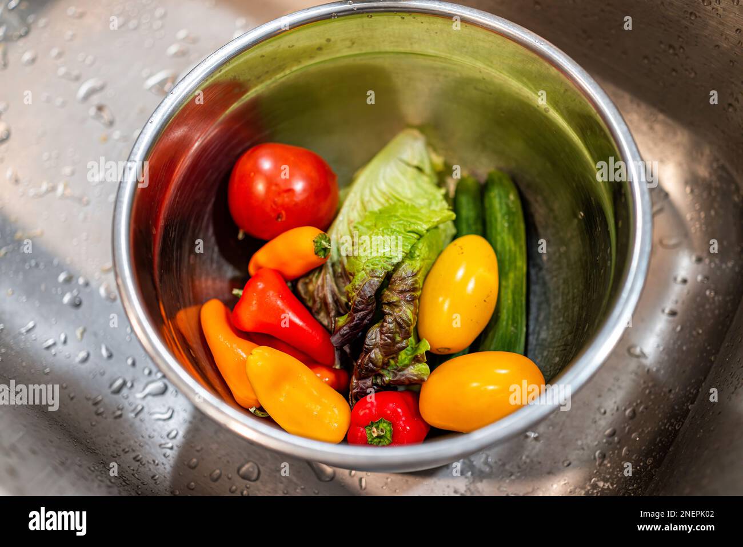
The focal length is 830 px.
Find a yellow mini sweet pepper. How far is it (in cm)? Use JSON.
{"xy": [297, 396], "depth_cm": 44.1}
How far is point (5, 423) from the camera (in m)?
0.489
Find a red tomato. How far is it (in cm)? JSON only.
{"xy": [282, 190], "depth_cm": 48.3}
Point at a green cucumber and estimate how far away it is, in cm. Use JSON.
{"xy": [467, 227], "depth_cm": 51.3}
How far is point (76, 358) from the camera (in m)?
0.531
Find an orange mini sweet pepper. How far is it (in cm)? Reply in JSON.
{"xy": [229, 351], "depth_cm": 46.1}
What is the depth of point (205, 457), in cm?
51.2
